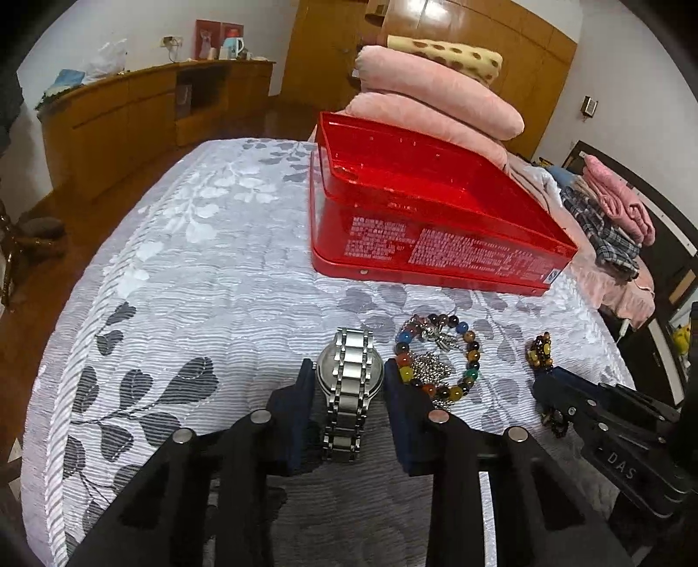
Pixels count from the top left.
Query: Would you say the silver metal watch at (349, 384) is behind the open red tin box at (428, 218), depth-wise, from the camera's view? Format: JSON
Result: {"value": false}
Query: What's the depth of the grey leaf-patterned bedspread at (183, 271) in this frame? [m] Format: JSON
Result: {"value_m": 0.149}
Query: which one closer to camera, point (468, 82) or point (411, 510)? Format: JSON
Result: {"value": "point (411, 510)"}
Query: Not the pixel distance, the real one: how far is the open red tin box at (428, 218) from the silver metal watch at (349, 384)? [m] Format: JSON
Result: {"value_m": 0.103}
